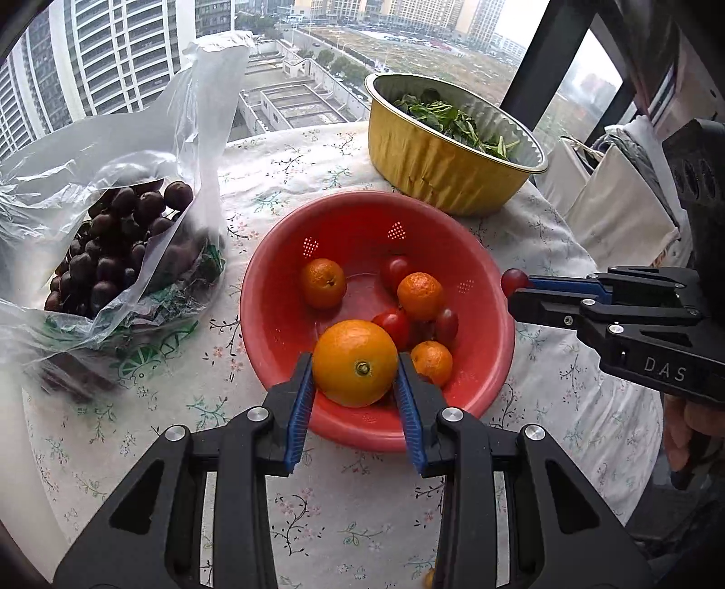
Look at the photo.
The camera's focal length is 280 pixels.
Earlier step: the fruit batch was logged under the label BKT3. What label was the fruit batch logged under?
The fruit batch was logged under the label BKT3.
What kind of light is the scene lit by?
Daylight from the windows.
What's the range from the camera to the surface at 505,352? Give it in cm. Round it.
18cm.
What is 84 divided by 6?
84 divided by 6 is 14.
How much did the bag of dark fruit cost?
Can't tell from the photo.
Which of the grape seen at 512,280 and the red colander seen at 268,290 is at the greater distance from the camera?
The red colander.
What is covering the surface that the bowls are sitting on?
A white cloth with a floral pattern.
